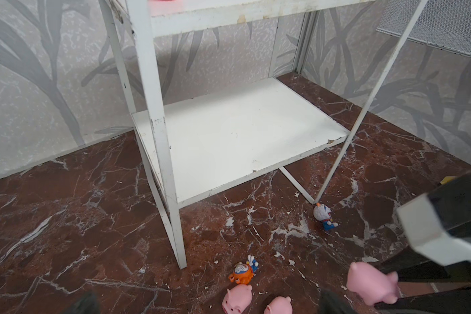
After swapping the pink pig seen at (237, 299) with the pink figurine seen at (373, 284), is the pink figurine seen at (373, 284) on the right or left side of the pink pig, as seen by the camera? left
Would turning the camera right reduce the error in centring the pink figurine seen at (373, 284)? yes
